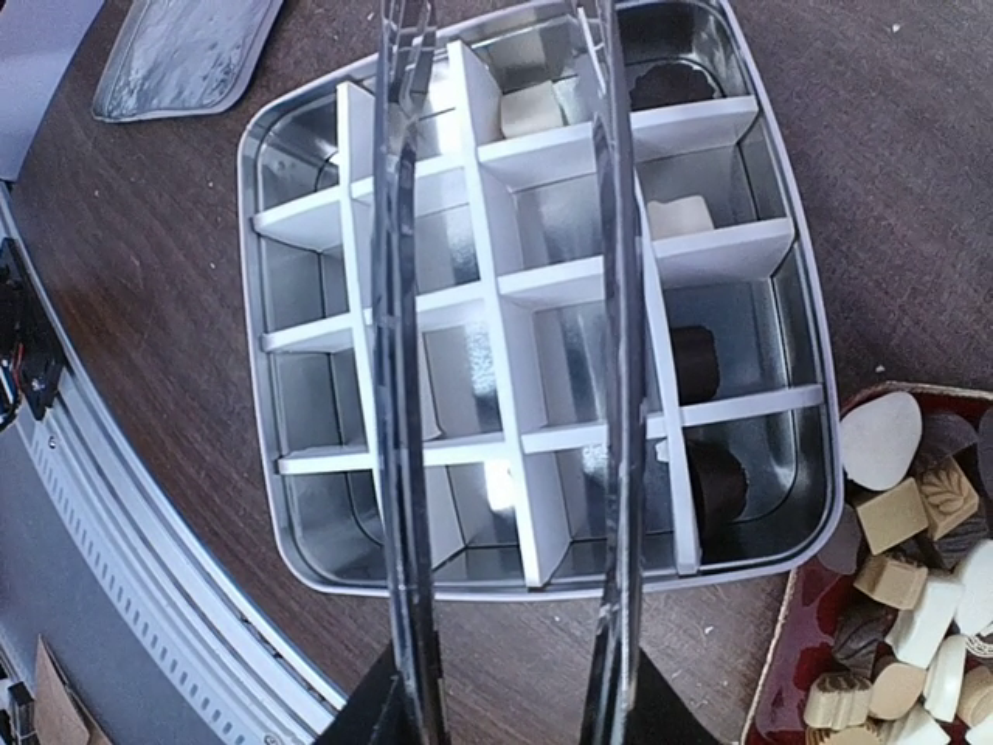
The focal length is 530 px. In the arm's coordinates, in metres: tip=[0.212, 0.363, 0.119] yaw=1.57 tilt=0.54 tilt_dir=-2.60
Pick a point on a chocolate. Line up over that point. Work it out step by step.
Chocolate: pixel (863, 624)
Spot straight below the gripper: (593, 525)
Error right in the picture ≈ 0.103 m
Error up in the picture ≈ -0.037 m
Picture right, in the arm's axes = (cos(yaw), sin(yaw)) = (cos(1.57), sin(1.57)) = (0.001, 1.000)
Picture up, in the arm's axes = (-sin(yaw), cos(yaw)) = (-1.000, 0.001)
Move = error right × picture right + error up × picture up = 0.103 × (0.001, 1.000) + (-0.037) × (-1.000, 0.001) = (0.037, 0.103) m
Target = tip + move = (0.212, 0.363) + (0.037, 0.103) = (0.249, 0.466) m
Distance to move = √(0.037² + 0.103²) = 0.109 m
Lined up before moving (within 0.02 m)? 0.109 ≥ 0.02, so no
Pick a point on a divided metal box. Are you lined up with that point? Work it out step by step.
Divided metal box: pixel (546, 466)
Spot straight below the gripper: (593, 525)
Error right in the picture ≈ -0.012 m
Error up in the picture ≈ 0.026 m
Picture right, in the arm's axes = (cos(yaw), sin(yaw)) = (cos(1.57), sin(1.57)) = (0.001, 1.000)
Picture up, in the arm's axes = (-sin(yaw), cos(yaw)) = (-1.000, 0.001)
Move = error right × picture right + error up × picture up = -0.012 × (0.001, 1.000) + 0.026 × (-1.000, 0.001) = (-0.026, -0.012) m
Target = tip + move = (0.212, 0.363) + (-0.026, -0.012) = (0.186, 0.351) m
Distance to move = √((-0.026)² + (-0.012)²) = 0.029 m
Lined up (within 0.02 m)? 0.029 ≥ 0.02, so no
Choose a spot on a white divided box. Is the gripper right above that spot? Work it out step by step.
White divided box: pixel (477, 179)
Spot straight below the gripper: (593, 525)
Error right in the picture ≈ -0.023 m
Error up in the picture ≈ 0.114 m
Picture right, in the arm's axes = (cos(yaw), sin(yaw)) = (cos(1.57), sin(1.57)) = (0.001, 1.000)
Picture up, in the arm's axes = (-sin(yaw), cos(yaw)) = (-1.000, 0.001)
Move = error right × picture right + error up × picture up = -0.023 × (0.001, 1.000) + 0.114 × (-1.000, 0.001) = (-0.114, -0.023) m
Target = tip + move = (0.212, 0.363) + (-0.114, -0.023) = (0.098, 0.340) m
Distance to move = √((-0.114)² + (-0.023)²) = 0.116 m
Lined up (within 0.02 m)? 0.116 ≥ 0.02, so no
